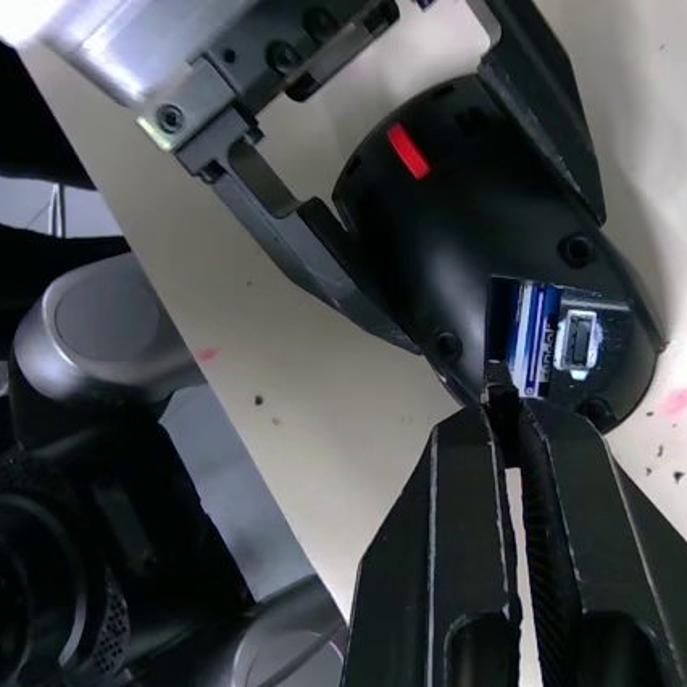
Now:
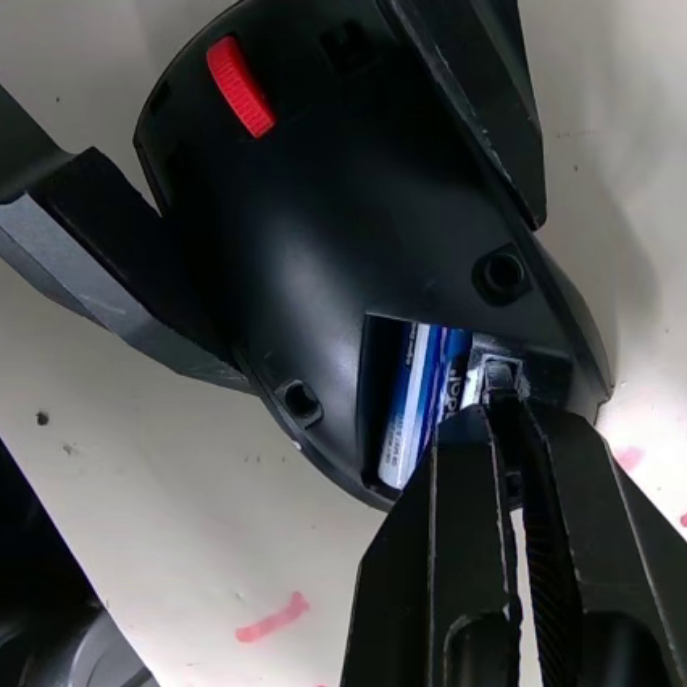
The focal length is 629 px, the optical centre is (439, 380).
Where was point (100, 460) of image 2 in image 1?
[298, 426]
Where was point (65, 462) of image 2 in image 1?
[273, 430]
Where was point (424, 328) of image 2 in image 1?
[528, 291]
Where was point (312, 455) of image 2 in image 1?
[453, 387]
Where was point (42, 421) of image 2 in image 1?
[258, 402]
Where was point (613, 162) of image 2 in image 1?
[654, 185]
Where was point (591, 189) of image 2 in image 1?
[639, 204]
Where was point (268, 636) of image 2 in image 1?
hidden
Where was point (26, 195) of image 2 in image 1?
[293, 214]
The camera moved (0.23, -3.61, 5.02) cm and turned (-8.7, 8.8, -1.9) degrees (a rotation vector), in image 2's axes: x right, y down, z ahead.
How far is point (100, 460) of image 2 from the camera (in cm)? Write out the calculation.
Match in image 1: (298, 426)
Lens distortion: small
With the camera's turn undone = (298, 426) rotated by (8.7, -8.8, 1.9) degrees = (192, 323)
Shift in y = 323 - 460 = -137 px
Pixels from centre = 323 - 380 = -57 px
Depth = (focal length * move down - pixels from centre * move ahead) / shift = (629 * (-3.61) - (-57) * 5.02) / (-137) = (-2270.69 - (-286.14)) / (-137) = -1984.55 / (-137) = 14.5 cm
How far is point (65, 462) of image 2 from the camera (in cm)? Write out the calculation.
Match in image 1: (273, 430)
Lens distortion: small
With the camera's turn undone = (273, 430) rotated by (8.7, -8.8, 1.9) degrees = (164, 327)
Shift in y = 327 - 462 = -135 px
Pixels from centre = 327 - 380 = -53 px
Depth = (focal length * move down - pixels from centre * move ahead) / shift = (629 * (-3.61) - (-53) * 5.02) / (-135) = (-2270.69 - (-266.06)) / (-135) = -2004.63 / (-135) = 14.8 cm
